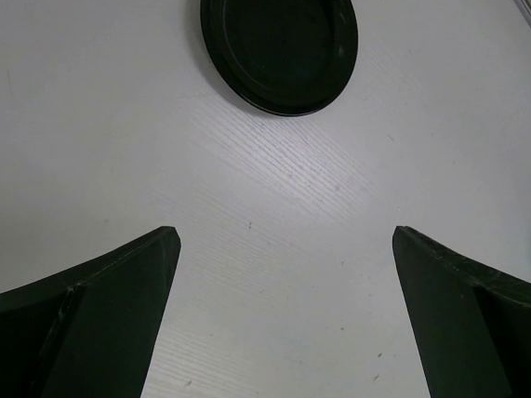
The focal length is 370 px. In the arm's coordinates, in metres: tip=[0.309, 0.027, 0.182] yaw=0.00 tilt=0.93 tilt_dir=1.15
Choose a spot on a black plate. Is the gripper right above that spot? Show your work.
Black plate: at (278, 23)
Where the gripper would land: (190, 200)
Offset right in the picture ≈ 0.077 m
Offset up in the picture ≈ 0.154 m
Picture right, in the arm's axes = (cos(yaw), sin(yaw)) = (cos(0.00), sin(0.00)) = (1.000, 0.000)
Picture up, in the arm's axes = (-sin(yaw), cos(yaw)) = (0.000, 1.000)
Move = offset right × picture right + offset up × picture up = 0.077 × (1.000, 0.000) + 0.154 × (0.000, 1.000) = (0.077, 0.154) m
New position = tip + move = (0.309, 0.027) + (0.077, 0.154) = (0.386, 0.181) m
Length of the move = √(0.077² + 0.154²) = 0.172 m
Lined up (within 0.02 m)? 0.172 ≥ 0.02, so no
